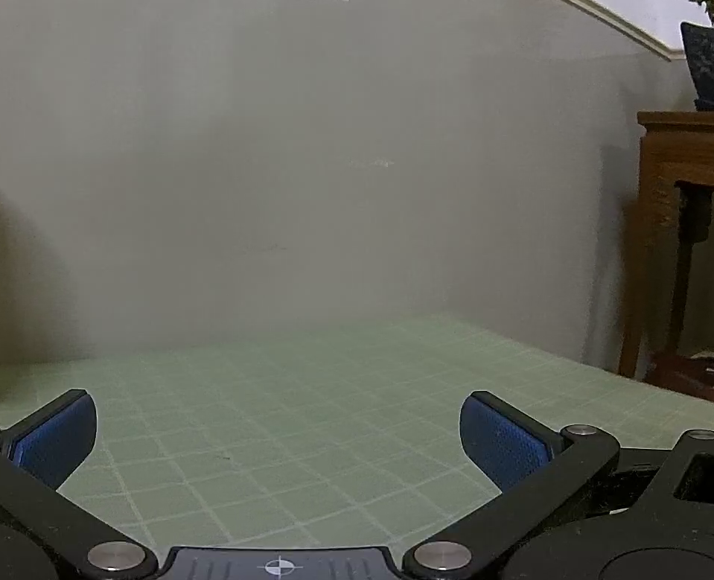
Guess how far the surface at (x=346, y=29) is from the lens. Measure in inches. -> Roughly 24.5 inches.
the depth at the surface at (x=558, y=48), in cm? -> About 85.1 centimeters from the camera.
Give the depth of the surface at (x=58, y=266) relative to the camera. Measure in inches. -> Estimated at 19.0 inches.
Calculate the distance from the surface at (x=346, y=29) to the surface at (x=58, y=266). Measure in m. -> That's roughly 0.428 meters.
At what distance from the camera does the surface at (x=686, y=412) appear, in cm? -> It's roughly 42.3 centimeters from the lens.
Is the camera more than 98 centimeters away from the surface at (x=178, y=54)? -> no
